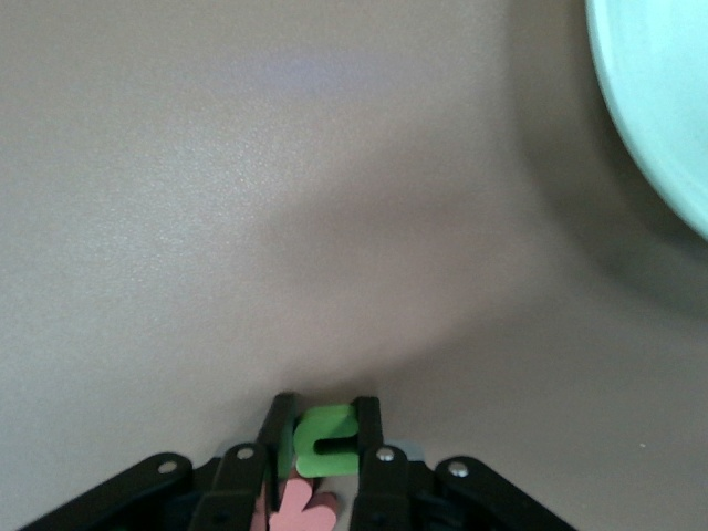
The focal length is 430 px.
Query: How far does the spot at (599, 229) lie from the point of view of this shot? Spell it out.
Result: fourteen centimetres
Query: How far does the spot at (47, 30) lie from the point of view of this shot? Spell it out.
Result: fourteen centimetres
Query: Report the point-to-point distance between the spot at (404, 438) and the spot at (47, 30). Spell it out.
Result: nineteen centimetres
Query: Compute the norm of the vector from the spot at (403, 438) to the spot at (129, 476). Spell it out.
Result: nine centimetres
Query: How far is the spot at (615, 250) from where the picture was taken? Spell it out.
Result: fifteen centimetres
